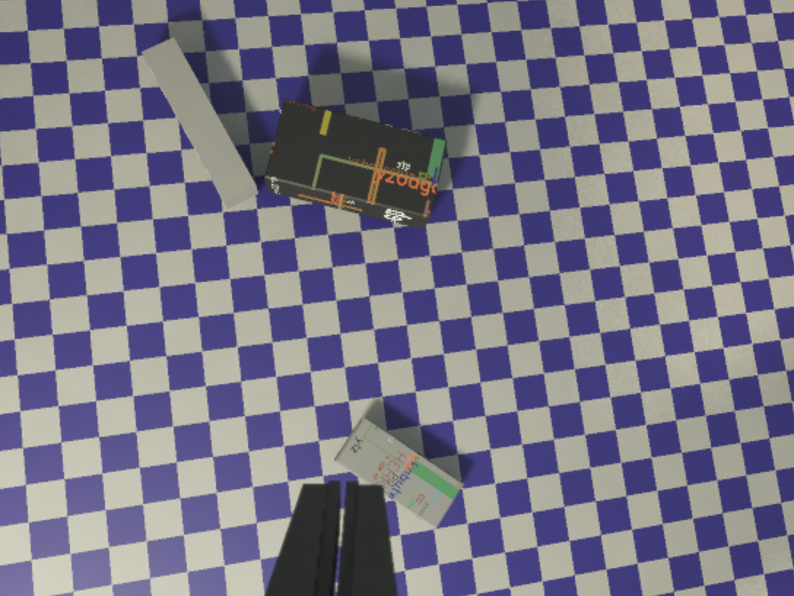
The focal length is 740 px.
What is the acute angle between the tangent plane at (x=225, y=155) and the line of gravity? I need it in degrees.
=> 90
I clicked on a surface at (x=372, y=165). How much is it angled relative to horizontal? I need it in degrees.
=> 0
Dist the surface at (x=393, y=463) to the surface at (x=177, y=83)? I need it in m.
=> 0.19
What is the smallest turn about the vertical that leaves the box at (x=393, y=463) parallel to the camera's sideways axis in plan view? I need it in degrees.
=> 34
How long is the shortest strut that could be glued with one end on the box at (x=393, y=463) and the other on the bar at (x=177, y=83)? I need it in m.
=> 0.11
